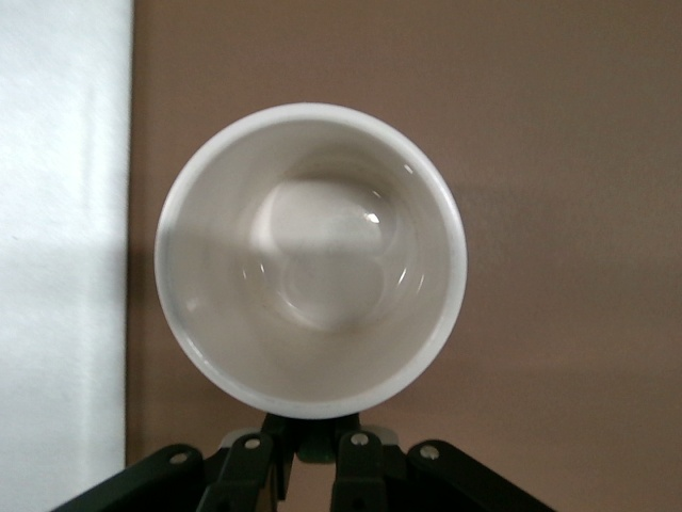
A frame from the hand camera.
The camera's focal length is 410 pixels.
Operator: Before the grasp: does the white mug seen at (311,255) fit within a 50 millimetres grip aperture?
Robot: no
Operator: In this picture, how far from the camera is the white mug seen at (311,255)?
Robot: Estimated at 194 millimetres.
